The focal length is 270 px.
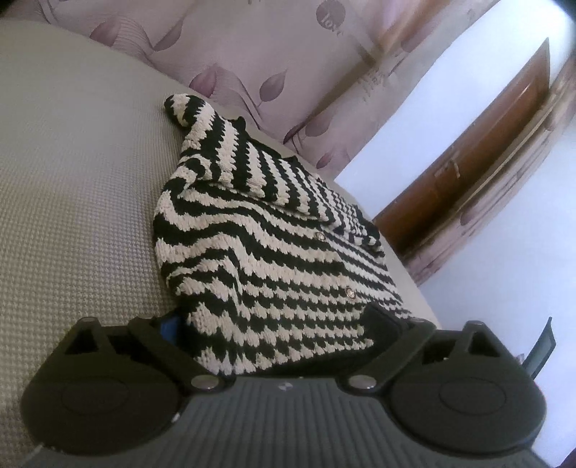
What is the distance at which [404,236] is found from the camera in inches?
53.40

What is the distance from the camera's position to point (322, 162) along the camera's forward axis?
0.79 m

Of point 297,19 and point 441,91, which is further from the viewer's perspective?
point 441,91

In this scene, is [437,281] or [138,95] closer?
[138,95]

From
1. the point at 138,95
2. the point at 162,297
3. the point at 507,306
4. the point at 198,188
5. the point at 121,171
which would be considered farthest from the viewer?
the point at 507,306

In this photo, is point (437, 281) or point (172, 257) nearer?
point (172, 257)

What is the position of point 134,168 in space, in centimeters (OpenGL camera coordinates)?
(-12.9, 5.8, -19.0)

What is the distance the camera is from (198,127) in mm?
274

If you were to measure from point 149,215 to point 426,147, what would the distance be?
3.349 feet

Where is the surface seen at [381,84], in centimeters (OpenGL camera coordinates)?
(26.5, 43.1, -61.9)

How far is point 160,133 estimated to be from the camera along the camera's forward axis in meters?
0.26

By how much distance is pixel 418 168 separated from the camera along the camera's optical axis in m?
0.98

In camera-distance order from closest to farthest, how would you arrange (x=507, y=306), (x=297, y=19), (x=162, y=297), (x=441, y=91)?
(x=162, y=297) → (x=297, y=19) → (x=441, y=91) → (x=507, y=306)

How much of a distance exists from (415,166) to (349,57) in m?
0.58

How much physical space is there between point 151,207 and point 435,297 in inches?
68.02

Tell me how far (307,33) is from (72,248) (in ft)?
1.99

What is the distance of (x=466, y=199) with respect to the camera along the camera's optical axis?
1191 millimetres

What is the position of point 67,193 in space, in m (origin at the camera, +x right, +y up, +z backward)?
(-0.140, 0.028, -0.123)

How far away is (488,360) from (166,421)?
0.09 metres

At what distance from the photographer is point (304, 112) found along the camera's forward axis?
643 mm

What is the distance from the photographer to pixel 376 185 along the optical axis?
1.00 metres

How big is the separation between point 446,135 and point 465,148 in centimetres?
18.3

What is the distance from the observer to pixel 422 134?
32.83 inches
